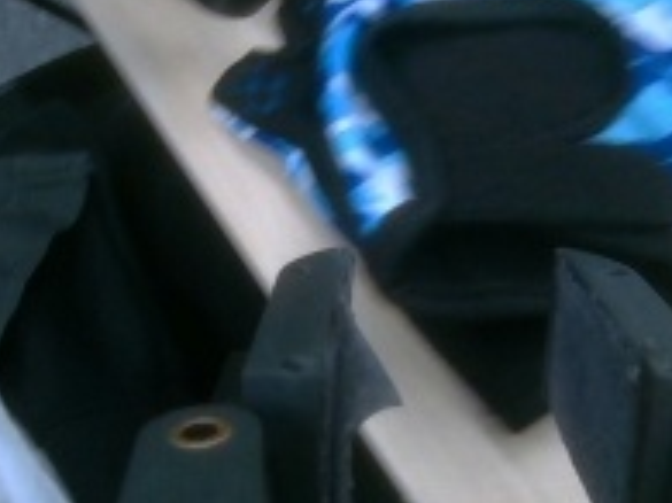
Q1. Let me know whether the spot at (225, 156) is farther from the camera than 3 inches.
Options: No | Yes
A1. Yes

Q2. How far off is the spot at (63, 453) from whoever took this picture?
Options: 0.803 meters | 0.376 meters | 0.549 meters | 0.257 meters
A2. 0.257 meters

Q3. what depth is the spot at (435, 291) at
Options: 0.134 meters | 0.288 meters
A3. 0.134 meters

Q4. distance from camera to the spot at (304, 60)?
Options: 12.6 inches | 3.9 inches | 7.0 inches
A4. 7.0 inches

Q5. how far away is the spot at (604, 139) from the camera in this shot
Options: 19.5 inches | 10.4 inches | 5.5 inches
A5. 5.5 inches

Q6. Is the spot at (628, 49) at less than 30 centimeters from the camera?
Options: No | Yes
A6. Yes

